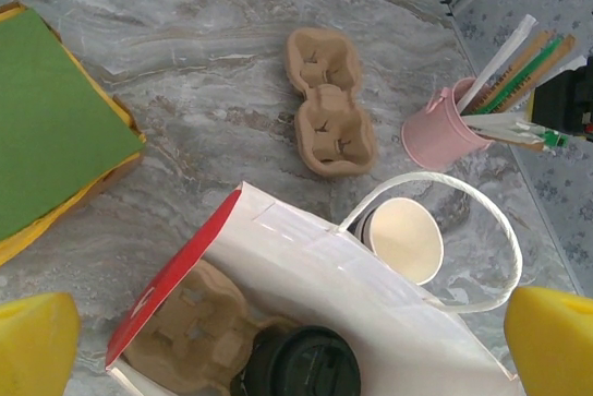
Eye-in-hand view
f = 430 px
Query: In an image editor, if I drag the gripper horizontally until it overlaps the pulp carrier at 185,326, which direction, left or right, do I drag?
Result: left
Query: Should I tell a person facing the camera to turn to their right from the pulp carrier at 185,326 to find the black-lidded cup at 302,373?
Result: no
